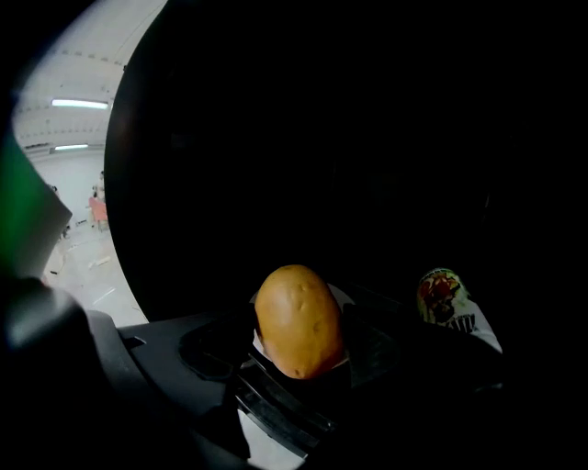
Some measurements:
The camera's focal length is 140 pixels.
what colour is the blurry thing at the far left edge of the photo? green
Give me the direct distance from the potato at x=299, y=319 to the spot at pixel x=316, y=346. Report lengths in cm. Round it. Close to 2 cm.
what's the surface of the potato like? it's mostly smooth with a few small dimples and spots.
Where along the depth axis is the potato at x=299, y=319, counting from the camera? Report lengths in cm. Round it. The potato at x=299, y=319 sits about 7 cm away.
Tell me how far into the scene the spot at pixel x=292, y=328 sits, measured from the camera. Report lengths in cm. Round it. About 7 cm.
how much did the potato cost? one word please unknown
